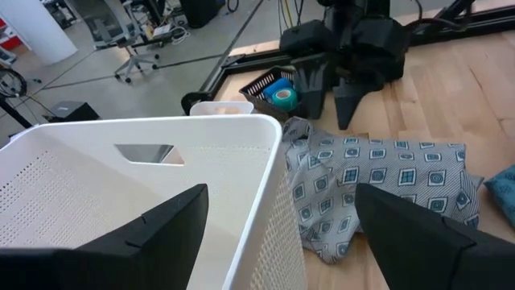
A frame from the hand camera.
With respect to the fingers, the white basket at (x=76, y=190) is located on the left.
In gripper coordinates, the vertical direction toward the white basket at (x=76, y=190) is down.
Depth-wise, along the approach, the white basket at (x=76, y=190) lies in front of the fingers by 172 mm.
